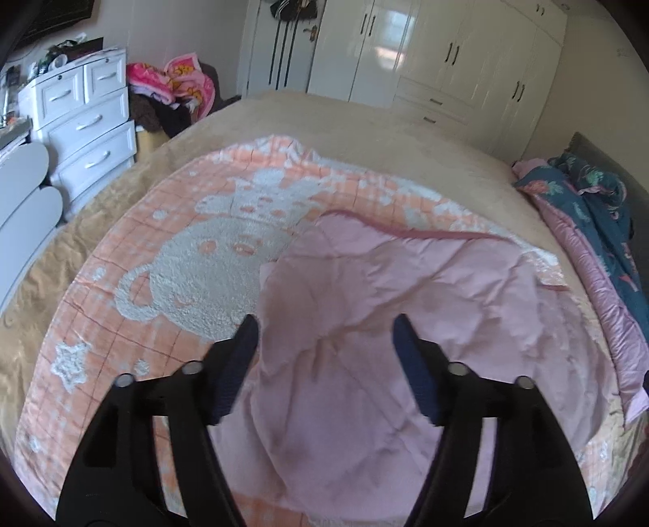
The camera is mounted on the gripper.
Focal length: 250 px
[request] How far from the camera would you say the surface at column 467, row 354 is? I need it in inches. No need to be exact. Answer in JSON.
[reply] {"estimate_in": 6}
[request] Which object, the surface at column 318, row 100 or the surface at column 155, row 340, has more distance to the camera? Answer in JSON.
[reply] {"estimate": "surface at column 318, row 100"}
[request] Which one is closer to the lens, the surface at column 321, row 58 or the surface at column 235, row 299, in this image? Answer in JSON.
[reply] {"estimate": "surface at column 235, row 299"}
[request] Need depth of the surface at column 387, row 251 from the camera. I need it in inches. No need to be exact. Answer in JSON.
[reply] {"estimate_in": 10}
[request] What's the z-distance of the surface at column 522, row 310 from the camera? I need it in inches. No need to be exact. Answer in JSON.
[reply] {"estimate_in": 7}
